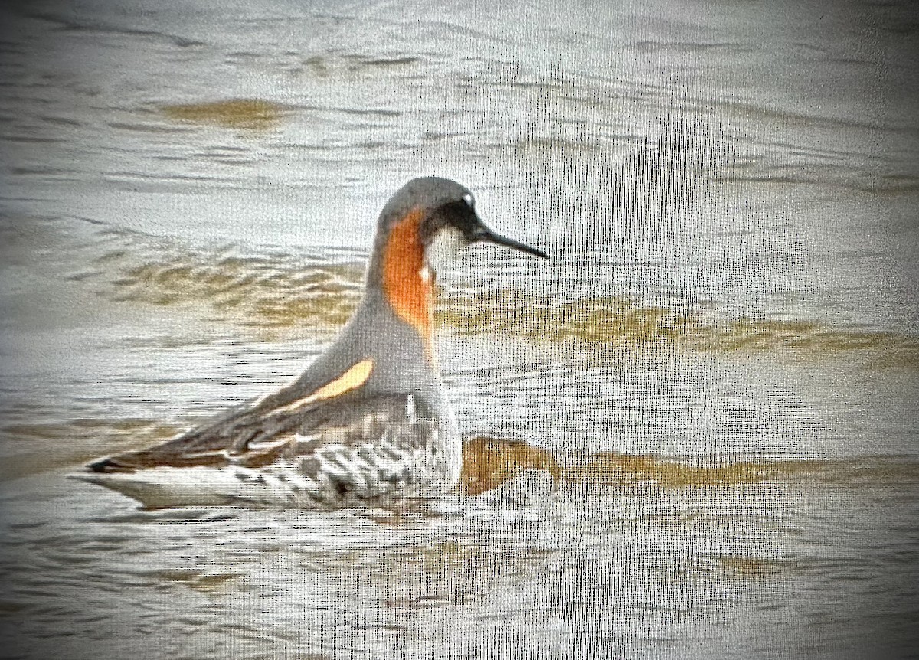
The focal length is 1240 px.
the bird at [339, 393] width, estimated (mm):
52
